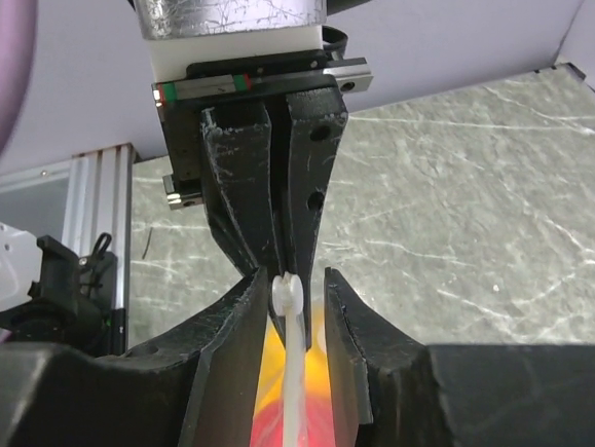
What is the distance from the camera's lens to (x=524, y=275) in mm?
461

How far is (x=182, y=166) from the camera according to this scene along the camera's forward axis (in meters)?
0.17

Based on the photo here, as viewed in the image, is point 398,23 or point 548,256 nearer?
point 548,256

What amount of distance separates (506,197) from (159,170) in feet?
1.62

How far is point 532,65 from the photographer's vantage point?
2.232 ft

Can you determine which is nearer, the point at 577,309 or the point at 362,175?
the point at 577,309

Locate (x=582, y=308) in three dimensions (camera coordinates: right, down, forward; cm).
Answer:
(31.5, 9.4, 43.3)

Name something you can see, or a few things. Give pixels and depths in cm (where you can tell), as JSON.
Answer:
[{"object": "white zip strip", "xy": [296, 395]}, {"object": "slider", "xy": [287, 292], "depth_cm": 17.6}]

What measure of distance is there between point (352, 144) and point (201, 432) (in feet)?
1.85

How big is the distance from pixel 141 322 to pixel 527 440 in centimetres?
51.2

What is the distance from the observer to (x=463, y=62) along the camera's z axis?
64.5cm

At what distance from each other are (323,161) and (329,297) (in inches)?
2.43

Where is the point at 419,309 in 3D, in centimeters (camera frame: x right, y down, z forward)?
(13.9, 9.8, 45.4)

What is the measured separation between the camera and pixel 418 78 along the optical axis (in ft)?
2.13

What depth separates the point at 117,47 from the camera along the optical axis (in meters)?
0.52

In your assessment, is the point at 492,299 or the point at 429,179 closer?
the point at 492,299

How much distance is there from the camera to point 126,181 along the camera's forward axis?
60.8 cm

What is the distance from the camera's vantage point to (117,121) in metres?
0.61
